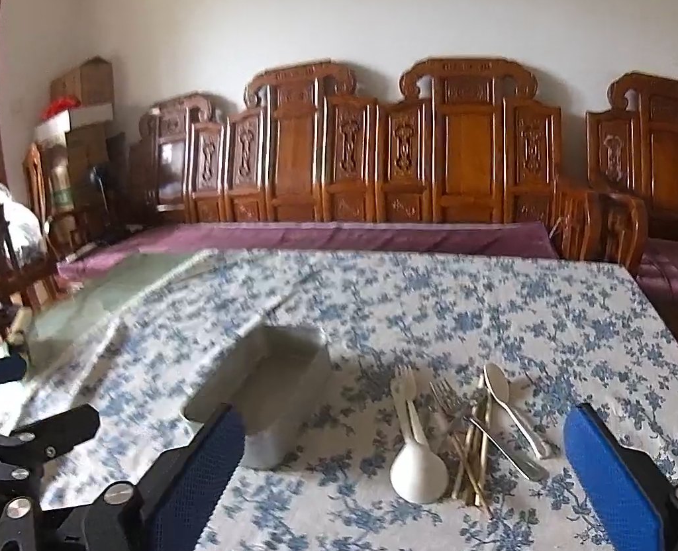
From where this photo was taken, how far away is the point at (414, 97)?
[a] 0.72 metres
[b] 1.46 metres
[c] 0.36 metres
[b] 1.46 metres

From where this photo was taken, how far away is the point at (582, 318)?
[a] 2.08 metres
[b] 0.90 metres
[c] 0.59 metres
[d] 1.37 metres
[c] 0.59 metres

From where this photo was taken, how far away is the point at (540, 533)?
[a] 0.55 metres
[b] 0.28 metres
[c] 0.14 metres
[b] 0.28 metres

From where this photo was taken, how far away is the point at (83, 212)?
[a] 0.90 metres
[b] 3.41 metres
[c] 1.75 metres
[c] 1.75 metres

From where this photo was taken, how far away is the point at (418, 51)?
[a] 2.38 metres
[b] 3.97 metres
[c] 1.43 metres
[c] 1.43 metres

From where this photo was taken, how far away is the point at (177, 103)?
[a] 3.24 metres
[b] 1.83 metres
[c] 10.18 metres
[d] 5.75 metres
[b] 1.83 metres

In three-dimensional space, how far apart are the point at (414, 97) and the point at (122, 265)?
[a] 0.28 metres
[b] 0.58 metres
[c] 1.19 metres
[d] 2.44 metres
[c] 1.19 metres

